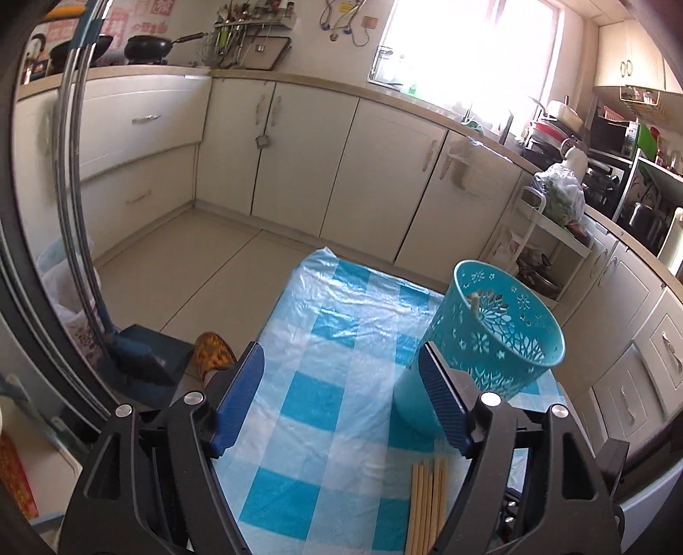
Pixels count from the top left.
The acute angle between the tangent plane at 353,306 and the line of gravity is 90 degrees.
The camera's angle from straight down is 54 degrees.
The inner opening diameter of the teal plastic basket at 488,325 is 12.5 cm.
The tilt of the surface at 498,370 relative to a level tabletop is 85 degrees.
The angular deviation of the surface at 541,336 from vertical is 4 degrees.
